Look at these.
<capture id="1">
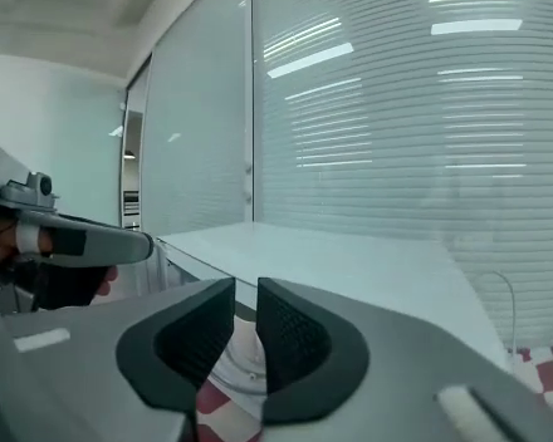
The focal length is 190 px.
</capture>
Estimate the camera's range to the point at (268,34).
0.477m.
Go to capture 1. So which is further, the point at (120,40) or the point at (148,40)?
The point at (120,40) is more distant.
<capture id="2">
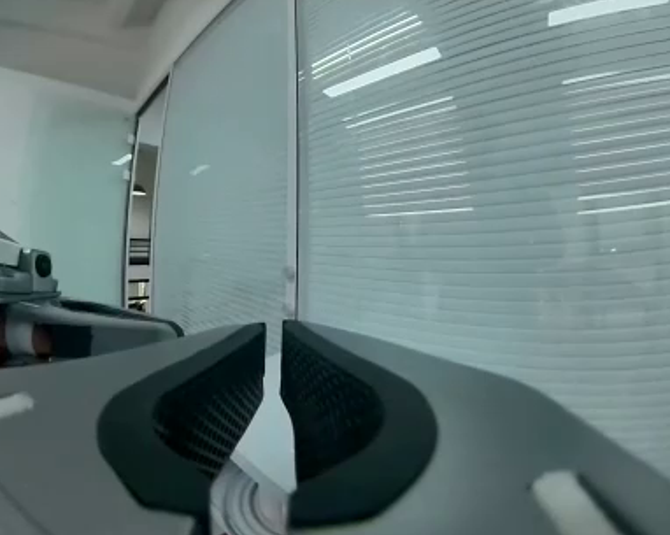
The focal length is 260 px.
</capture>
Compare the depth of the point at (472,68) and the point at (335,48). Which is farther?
It would be the point at (335,48).
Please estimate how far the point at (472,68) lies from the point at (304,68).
That's roughly 0.447m.
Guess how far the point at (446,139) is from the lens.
Around 0.450m.
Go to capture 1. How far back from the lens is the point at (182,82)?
Roughly 0.787m from the viewpoint.
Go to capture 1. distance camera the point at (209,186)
Estimated at 0.719m.
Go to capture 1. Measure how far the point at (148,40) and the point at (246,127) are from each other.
It's about 1.937m.
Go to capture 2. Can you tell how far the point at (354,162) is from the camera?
0.557m.
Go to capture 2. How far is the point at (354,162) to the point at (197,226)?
It comes to 0.741m.
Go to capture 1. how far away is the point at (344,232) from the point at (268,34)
Just about 0.706m.
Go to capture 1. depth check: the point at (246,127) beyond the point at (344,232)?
yes
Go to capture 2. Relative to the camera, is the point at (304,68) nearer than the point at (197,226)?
yes
